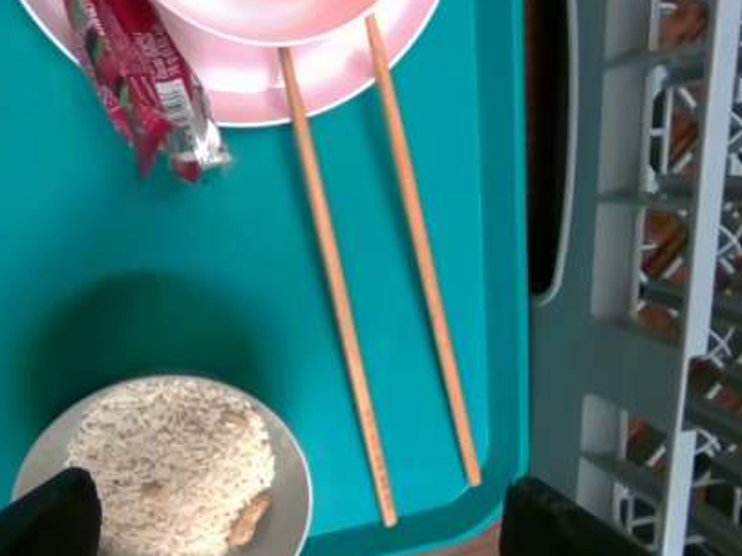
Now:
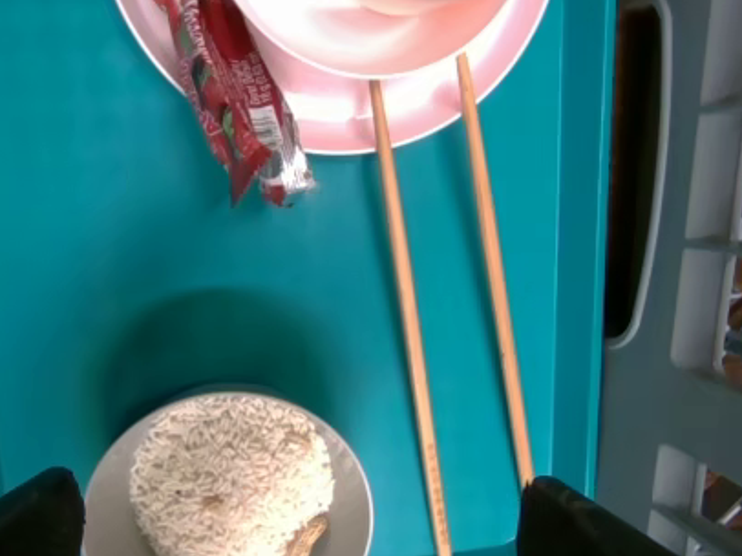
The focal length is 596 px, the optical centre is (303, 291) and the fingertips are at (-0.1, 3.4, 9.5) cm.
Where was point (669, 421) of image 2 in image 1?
[592, 371]
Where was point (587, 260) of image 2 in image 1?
[509, 221]
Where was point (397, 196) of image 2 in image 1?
[316, 166]
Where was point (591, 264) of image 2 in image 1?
[512, 224]
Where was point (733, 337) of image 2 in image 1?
[651, 287]
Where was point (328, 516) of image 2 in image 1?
[270, 492]
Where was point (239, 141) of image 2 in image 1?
[138, 116]
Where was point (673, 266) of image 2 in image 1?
[588, 222]
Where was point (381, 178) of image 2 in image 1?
[298, 148]
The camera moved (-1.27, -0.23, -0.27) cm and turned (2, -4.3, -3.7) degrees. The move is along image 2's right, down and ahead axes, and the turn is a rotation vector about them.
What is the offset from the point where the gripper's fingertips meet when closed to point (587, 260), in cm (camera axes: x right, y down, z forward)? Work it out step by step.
Same point in image 1: (509, 221)
Lens distortion: small
Corrected for the turn = (509, 221) rotated by (-2, 4.3, 3.7) degrees = (563, 255)
Disparity in x = 563 - 587 = -24 px
Pixels from centre = 563 - 303 = 260 px
Depth = (focal length * move right - pixels from centre * move ahead) / disparity = (596 * (-1.27) - 260 * (-0.27)) / (-24) = (-756.92 - (-70.2)) / (-24) = -686.72 / (-24) = 28.6 cm
Right of the camera = (x - centre x) * depth / focal length = (587 - 303) * 28.6 / 596 = 13.6 cm
Down from the camera = (y - centre y) * depth / focal length = (260 - 291) * 28.6 / 596 = -1.5 cm
Offset = (right, down, depth) - fingertips = (13.6, -1.5, 28.6) - (-0.1, 3.4, 9.5) = (13.7, -4.9, 19.1) cm
Between the fingers? no
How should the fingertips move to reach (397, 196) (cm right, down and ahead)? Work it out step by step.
Same point in image 1: (316, 166)
Lens distortion: small
Corrected for the turn = (316, 166) rotated by (-2, 4.3, 3.7) degrees = (368, 190)
Disparity in x = 368 - 397 = -29 px
Pixels from centre = 368 - 303 = 65 px
Depth = (focal length * move right - pixels from centre * move ahead) / disparity = (596 * (-1.27) - 65 * (-0.27)) / (-29) = (-756.92 - (-17.55)) / (-29) = -739.37 / (-29) = 25.5 cm
Right of the camera = (x - centre x) * depth / focal length = (397 - 303) * 25.5 / 596 = 4.0 cm
Down from the camera = (y - centre y) * depth / focal length = (196 - 291) * 25.5 / 596 = -4.1 cm
Offset = (right, down, depth) - fingertips = (4.0, -4.1, 25.5) - (-0.1, 3.4, 9.5) = (4.1, -7.5, 16.0) cm
Between the fingers? no
